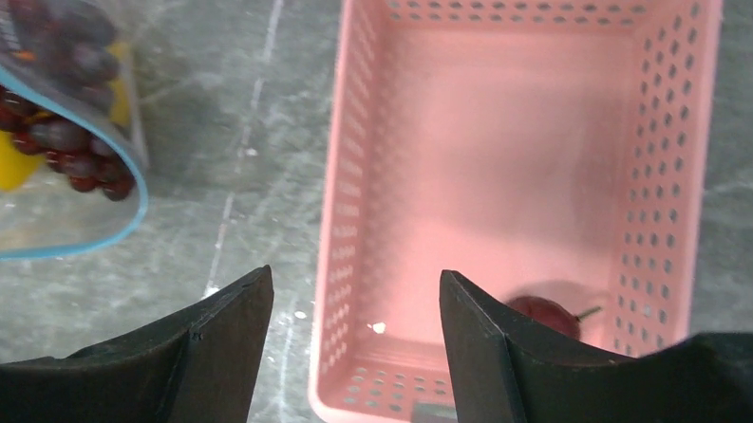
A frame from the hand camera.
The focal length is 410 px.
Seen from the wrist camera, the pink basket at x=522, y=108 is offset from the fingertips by 12.0 centimeters right.
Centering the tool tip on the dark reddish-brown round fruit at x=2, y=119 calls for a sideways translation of 22.3 centimeters left.
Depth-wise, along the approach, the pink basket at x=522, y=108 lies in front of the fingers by 19.0 centimeters.
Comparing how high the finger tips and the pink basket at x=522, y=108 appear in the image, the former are lower.
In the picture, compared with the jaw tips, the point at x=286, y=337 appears lower.
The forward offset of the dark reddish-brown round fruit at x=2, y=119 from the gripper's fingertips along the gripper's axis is 12.9 centimeters.
